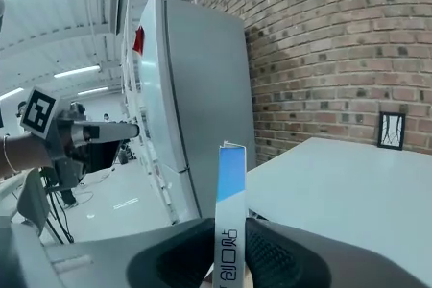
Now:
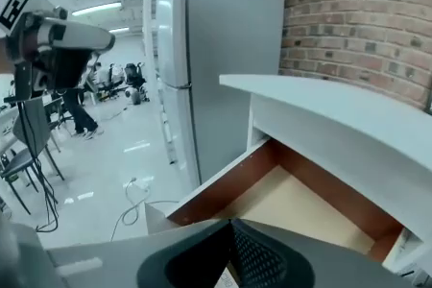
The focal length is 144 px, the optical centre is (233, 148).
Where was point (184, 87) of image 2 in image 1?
[184, 170]
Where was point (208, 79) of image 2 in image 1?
[200, 153]
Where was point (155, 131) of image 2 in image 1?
[147, 191]
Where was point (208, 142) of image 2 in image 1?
[208, 206]
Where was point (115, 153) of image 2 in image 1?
[113, 218]
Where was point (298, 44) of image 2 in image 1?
[266, 109]
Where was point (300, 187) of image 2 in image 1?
hidden
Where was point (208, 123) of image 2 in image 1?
[206, 191]
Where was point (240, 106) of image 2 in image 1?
hidden
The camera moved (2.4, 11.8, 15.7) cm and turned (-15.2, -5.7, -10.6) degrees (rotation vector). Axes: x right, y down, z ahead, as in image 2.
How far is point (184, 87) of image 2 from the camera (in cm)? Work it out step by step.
Match in image 1: (184, 170)
Lens distortion: too large to triangulate
Depth by eye ≈ 51.5 cm
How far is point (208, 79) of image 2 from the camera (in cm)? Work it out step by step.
Match in image 1: (200, 153)
Lens distortion: too large to triangulate
Depth by eye ≈ 55.4 cm
